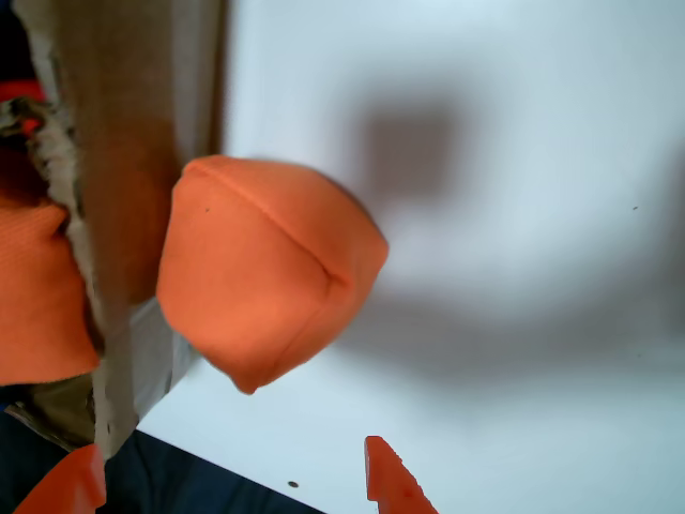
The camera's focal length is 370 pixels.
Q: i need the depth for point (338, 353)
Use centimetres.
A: That's 15.2 cm.
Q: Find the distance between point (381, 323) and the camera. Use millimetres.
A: Looks like 140 mm.
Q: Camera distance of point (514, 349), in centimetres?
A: The camera is 13.2 cm from point (514, 349).
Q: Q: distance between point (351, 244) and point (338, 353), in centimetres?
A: Around 7.0 cm.
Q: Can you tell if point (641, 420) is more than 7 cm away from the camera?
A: yes
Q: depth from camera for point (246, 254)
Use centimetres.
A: It's roughly 8.7 cm from the lens.
